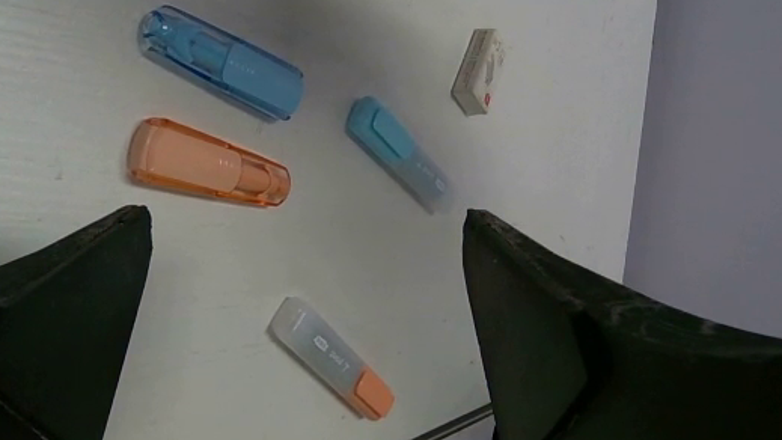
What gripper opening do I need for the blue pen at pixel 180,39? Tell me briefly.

About 2.3 centimetres.

